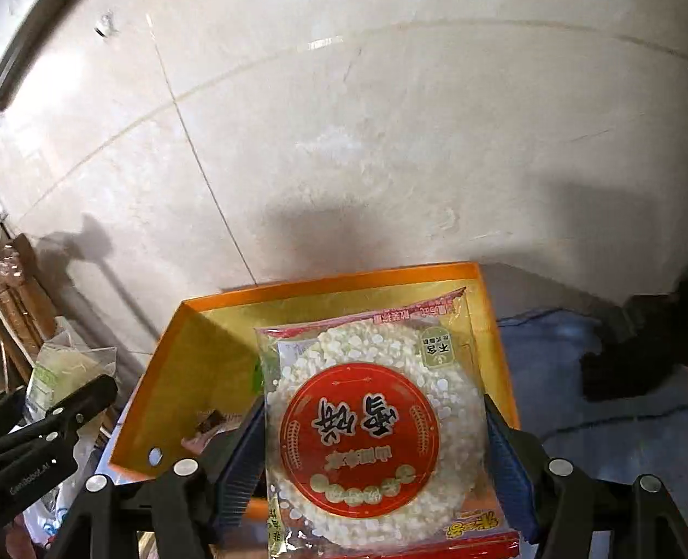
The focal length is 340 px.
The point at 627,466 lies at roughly 18.1 cm from the camera.
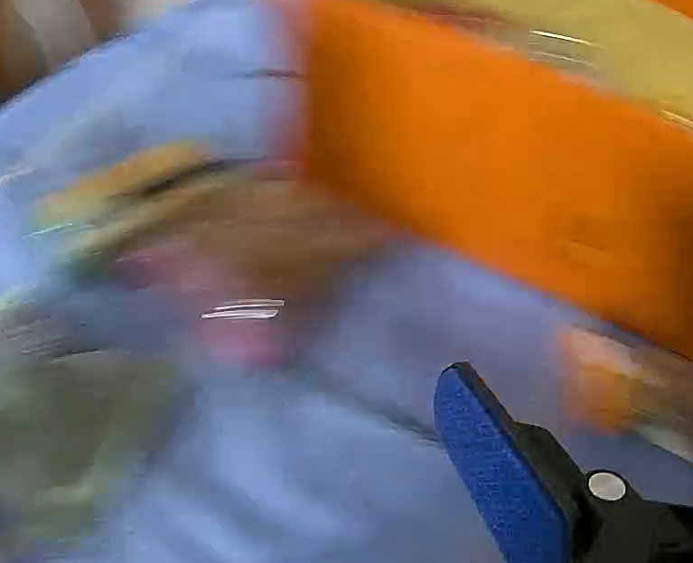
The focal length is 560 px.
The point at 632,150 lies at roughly 19.0 cm from the camera.
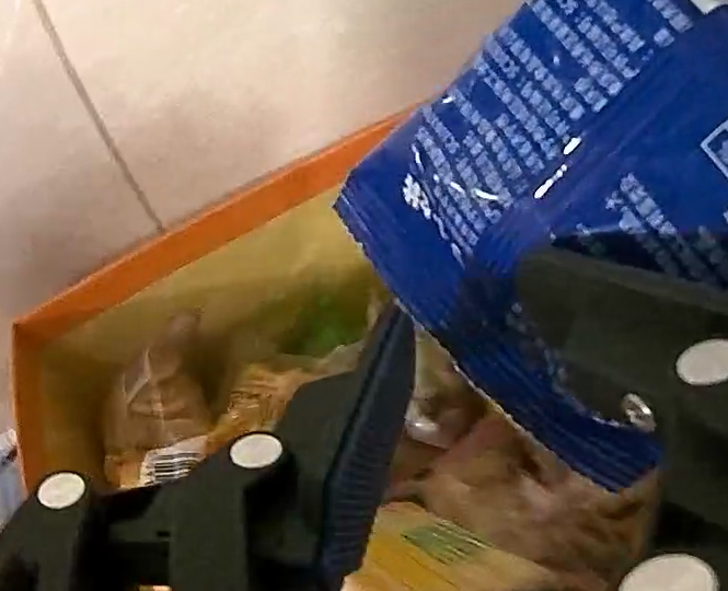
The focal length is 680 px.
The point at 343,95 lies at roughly 28.2 cm from the camera.
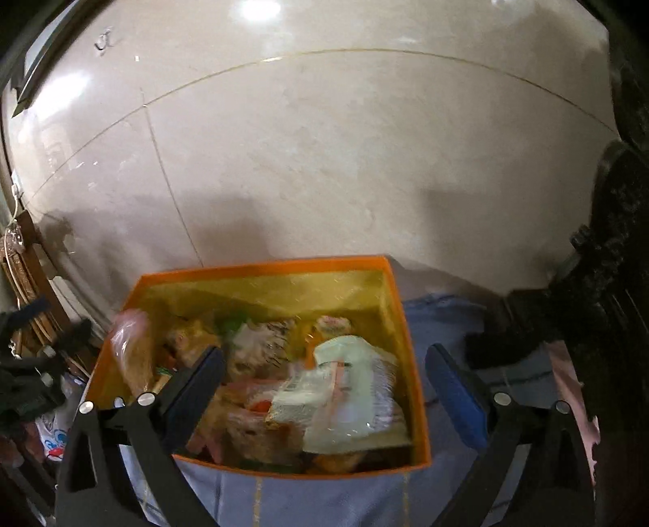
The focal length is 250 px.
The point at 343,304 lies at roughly 32.6 cm from the camera.
